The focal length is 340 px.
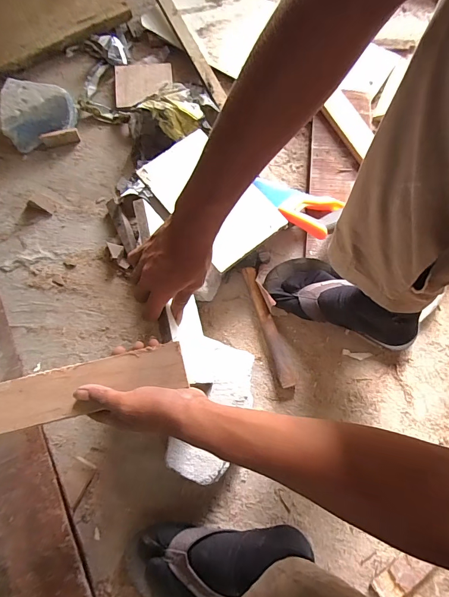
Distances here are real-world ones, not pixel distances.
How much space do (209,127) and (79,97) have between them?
0.31 meters

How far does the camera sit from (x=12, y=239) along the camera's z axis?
2.191ft

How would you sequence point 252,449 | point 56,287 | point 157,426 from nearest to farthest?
point 252,449
point 157,426
point 56,287

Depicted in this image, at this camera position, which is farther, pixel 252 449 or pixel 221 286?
pixel 221 286

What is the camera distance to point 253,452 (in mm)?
308

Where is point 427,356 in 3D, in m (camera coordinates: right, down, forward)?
(0.361, 0.103, 0.614)

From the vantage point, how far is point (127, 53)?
78.9 centimetres

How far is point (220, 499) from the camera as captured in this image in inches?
21.71

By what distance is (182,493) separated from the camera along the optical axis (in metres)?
0.55

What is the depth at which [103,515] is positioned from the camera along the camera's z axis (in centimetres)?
53.8

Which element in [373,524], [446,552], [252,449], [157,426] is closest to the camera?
[446,552]

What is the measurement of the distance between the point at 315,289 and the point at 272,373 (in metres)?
0.16

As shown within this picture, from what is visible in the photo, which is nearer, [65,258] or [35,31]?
[65,258]

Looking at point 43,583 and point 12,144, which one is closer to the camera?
point 43,583

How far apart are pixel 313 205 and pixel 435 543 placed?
53.4cm

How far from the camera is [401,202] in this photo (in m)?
0.32

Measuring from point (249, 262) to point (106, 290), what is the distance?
0.897ft

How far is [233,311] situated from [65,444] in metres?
0.36

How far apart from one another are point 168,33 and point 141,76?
0.394 feet

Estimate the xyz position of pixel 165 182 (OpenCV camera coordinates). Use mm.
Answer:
(-106, -208, 612)

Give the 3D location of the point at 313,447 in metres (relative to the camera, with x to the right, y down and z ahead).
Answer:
(0.075, 0.126, 0.292)

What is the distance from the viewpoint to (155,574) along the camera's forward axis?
1.614 ft

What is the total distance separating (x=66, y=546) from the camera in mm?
489
